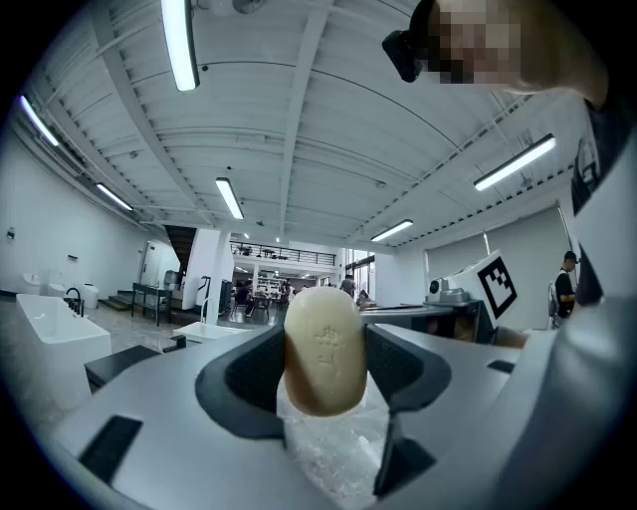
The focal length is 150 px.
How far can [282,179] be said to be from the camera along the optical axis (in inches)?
74.81

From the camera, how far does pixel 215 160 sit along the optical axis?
1.67 m

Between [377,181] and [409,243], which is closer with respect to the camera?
[377,181]

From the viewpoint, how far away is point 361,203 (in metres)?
2.62

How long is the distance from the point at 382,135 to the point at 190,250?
596.6cm

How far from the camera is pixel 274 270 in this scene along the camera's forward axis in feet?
19.51

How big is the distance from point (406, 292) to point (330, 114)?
15.835 ft

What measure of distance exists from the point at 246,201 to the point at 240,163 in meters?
1.06

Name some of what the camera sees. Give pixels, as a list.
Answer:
- soap (320, 340)

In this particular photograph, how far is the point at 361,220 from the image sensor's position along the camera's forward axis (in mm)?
3284

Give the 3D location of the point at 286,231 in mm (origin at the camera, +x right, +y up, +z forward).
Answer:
(-939, 627, 4026)

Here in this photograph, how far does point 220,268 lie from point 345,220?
3.29 metres

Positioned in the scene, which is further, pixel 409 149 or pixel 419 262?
pixel 419 262

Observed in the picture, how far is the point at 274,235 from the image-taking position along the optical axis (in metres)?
3.93

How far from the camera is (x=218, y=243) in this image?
11.382 feet

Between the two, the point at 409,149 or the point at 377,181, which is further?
the point at 377,181

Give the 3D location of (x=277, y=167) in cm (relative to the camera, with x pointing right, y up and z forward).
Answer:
(-60.2, 120.6, 188.3)

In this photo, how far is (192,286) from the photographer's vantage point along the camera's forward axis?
3322 mm
